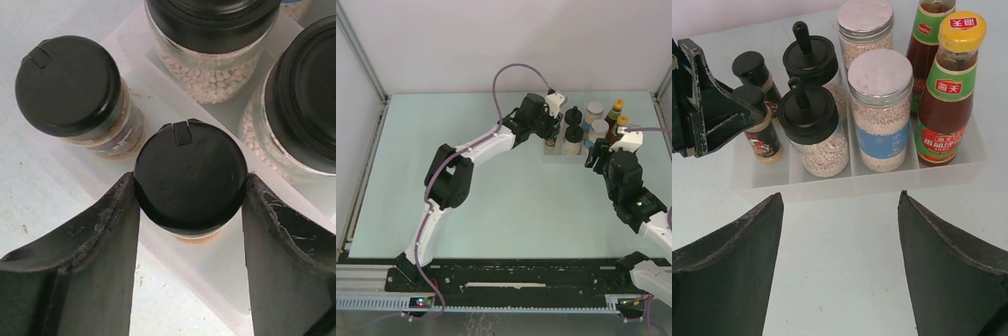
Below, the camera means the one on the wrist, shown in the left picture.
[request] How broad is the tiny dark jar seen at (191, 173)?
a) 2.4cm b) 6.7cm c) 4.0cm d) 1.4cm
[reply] c
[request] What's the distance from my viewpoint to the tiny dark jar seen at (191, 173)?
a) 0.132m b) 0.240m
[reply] a
